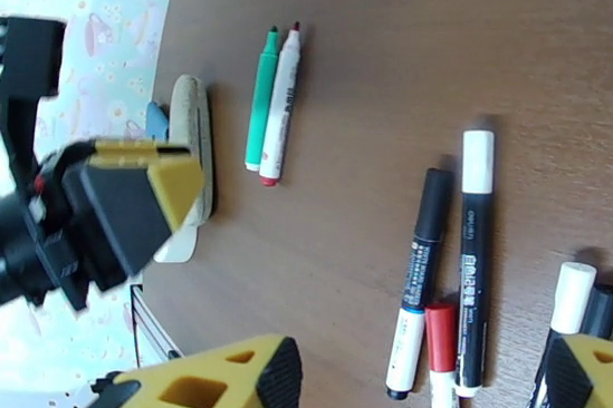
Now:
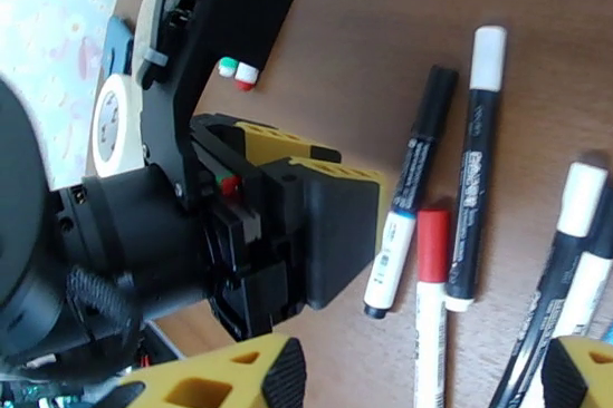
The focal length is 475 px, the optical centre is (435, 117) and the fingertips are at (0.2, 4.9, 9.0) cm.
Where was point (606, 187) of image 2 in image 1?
[594, 287]
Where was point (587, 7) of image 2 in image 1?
[574, 97]
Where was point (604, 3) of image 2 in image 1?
[590, 92]
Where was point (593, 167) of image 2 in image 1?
[583, 266]
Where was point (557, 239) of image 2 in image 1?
[550, 336]
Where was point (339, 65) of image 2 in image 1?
[349, 164]
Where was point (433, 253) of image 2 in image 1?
[442, 345]
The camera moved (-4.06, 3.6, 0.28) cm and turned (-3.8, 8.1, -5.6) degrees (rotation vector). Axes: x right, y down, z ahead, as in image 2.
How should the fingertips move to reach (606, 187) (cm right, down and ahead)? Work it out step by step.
In image 1: (594, 287)
Lens distortion: small
Without the rotation = (594, 287) rotated by (3.8, -8.1, 5.6) degrees = (505, 258)
Parallax in x = 505 - 606 = -101 px
Pixels from centre = 505 - 435 = 70 px
Depth = (focal length × move right - pixels from centre × move ahead) / parallax = (475 × (-4.06) - 70 × 0.28) / (-101) = (-1928.5 - 19.6) / (-101) = -1948.1 / (-101) = 19.3 cm
Right of the camera ≈ 7.4 cm
Down from the camera ≈ 3.1 cm
Offset = (right, down, depth) - fingertips = (7.4, 3.1, 19.3) - (0.2, 4.9, 9.0) = (7.2, -1.8, 10.3) cm
Between the fingers? no
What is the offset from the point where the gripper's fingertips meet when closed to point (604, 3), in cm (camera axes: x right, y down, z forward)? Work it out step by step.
In image 1: (590, 92)
Lens distortion: too large to triangulate
Depth by eye ≈ 22.0 cm
Right of the camera ≈ 8.5 cm
Down from the camera ≈ -5.7 cm
Offset = (right, down, depth) - fingertips = (8.5, -5.7, 22.0) - (0.2, 4.9, 9.0) = (8.3, -10.6, 13.0) cm
Between the fingers? no
